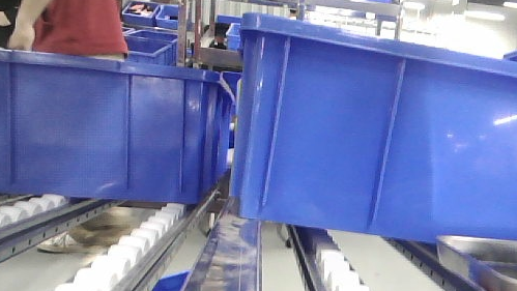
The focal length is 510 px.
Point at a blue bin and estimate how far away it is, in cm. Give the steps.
Pixel: (367, 135)
Endpoints: (433, 241), (460, 54)
Apparent span = sqrt((460 - 433)^2 + (241 - 54)^2) = 189 px
Real span ≈ 16.9 cm
Distance = focal length * real span / apparent span = 510 * 16.9 / 189 = 45.6 cm
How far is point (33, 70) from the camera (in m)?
0.638
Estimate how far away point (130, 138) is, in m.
0.674
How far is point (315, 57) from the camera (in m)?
0.425
